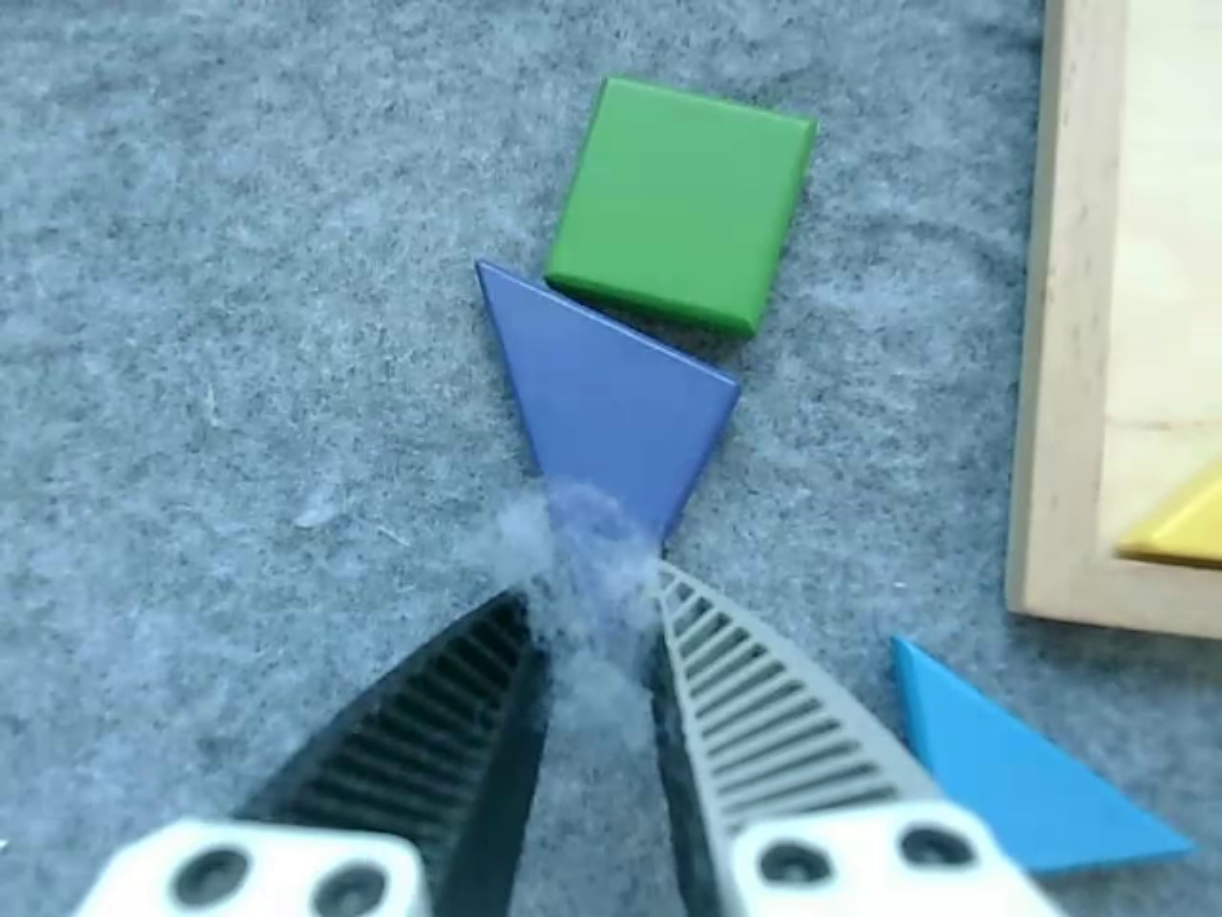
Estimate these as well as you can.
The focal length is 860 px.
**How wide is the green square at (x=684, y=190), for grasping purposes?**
33 mm

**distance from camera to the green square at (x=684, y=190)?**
133 mm

